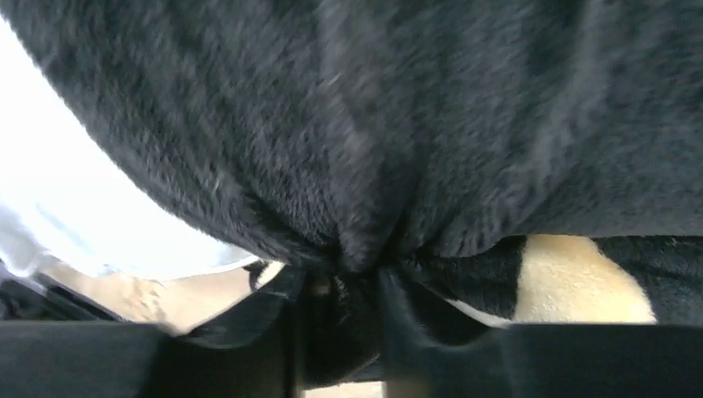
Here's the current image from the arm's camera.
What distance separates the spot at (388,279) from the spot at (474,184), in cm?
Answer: ~3.6 cm
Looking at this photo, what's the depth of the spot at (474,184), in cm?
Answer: ~11.4 cm
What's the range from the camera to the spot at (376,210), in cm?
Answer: ~10.8 cm
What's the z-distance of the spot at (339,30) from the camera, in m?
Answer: ~0.100 m
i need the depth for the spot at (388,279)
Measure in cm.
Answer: ~10.8 cm
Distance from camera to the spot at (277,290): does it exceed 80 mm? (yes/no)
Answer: yes
